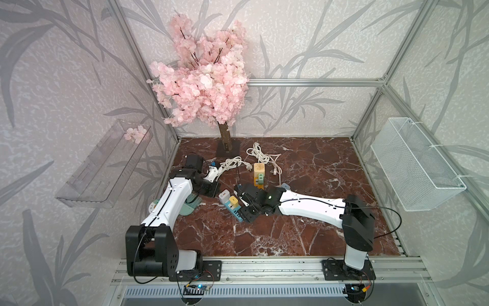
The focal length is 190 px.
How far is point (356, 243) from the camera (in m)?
0.475
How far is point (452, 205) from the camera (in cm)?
65.5
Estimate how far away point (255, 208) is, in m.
0.616
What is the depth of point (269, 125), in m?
1.211
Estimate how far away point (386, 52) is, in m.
0.869
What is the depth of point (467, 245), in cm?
60.9
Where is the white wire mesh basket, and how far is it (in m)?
(424, 182), 0.617 m
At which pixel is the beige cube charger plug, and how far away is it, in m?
(259, 167), 0.971 m
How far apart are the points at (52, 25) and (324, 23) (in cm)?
91.0
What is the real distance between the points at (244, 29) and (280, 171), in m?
0.687
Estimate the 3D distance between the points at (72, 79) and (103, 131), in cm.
18.8
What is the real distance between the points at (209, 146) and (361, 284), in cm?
100.4
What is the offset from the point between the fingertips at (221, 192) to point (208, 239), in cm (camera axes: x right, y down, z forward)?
-5.8, 20.7, -0.8
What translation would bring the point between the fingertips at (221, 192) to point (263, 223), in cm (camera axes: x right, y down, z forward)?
18.9, 15.1, 3.6
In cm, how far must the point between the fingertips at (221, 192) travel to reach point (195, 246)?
25.4
